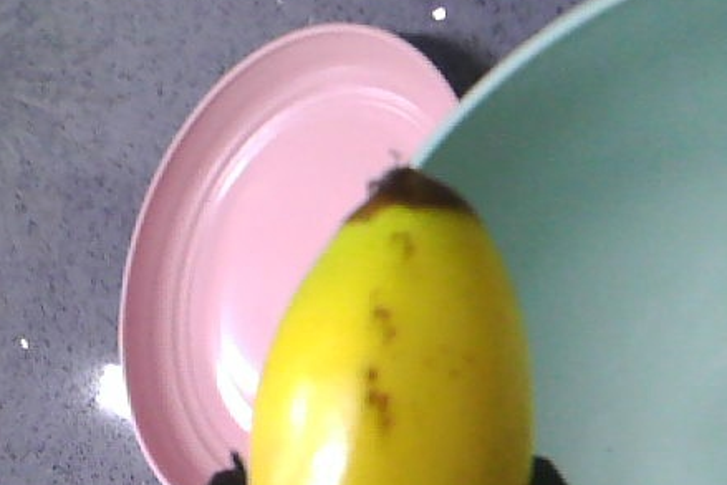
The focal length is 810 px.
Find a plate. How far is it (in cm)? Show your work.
Position in the image: (274, 158)
Endpoints: (134, 422), (370, 29)
Size in the image = sqrt((370 - 134)**2 + (422 - 29)**2) = 458 px
True size ~ 19.8 cm
Depth = focal length * true size / size in the image = 810 * 19.8 / 458 = 35.0 cm
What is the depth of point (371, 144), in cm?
32.5
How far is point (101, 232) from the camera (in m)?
0.457
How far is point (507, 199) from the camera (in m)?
0.200
